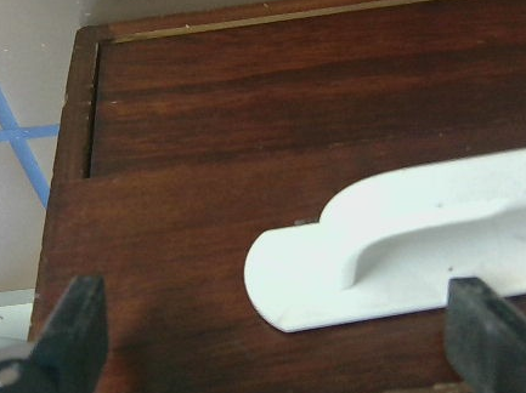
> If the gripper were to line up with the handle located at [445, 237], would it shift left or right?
right
